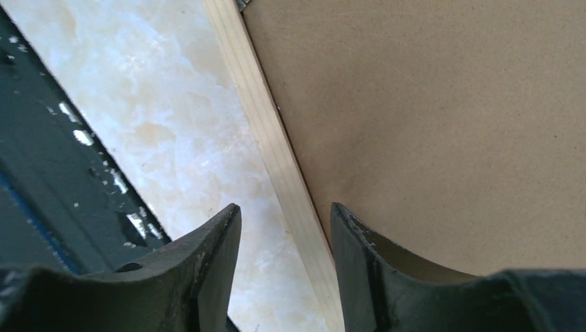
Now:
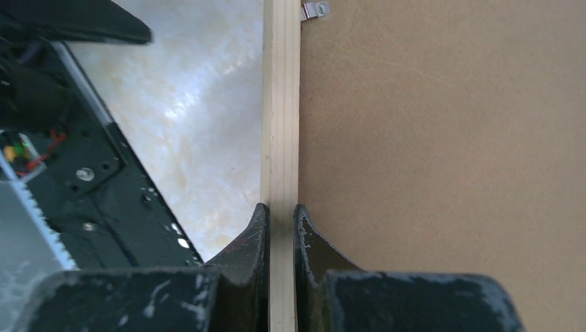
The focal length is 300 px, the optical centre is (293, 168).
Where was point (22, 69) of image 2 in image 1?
out of view
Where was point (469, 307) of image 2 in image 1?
on the gripper
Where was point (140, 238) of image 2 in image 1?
[7, 130]
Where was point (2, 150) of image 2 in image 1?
out of view
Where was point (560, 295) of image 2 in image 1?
out of view
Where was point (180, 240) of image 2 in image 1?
[76, 132]
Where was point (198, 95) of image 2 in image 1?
out of view
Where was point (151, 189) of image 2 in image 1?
[13, 38]
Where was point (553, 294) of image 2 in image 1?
out of view
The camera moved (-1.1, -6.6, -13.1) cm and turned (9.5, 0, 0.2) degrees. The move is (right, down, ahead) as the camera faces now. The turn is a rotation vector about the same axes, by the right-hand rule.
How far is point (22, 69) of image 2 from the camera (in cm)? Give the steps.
In image 1: out of view, so can't triangulate
Estimated depth ≈ 26.0 cm
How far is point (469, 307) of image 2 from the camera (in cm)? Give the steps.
In image 1: it moves with the camera, so can't triangulate
Estimated depth ≈ 3.1 cm
